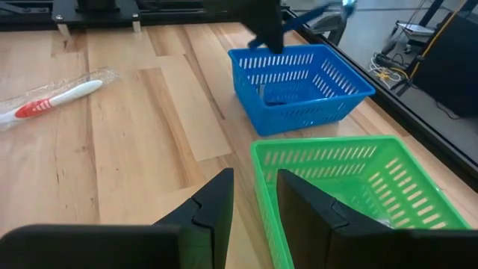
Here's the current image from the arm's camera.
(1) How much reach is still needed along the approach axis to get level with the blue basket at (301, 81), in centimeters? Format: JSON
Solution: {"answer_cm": 27.8}
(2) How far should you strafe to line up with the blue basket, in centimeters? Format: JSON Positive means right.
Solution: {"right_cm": 8.7}
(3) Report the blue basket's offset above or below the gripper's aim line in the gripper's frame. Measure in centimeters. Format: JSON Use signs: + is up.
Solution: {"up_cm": 0.4}
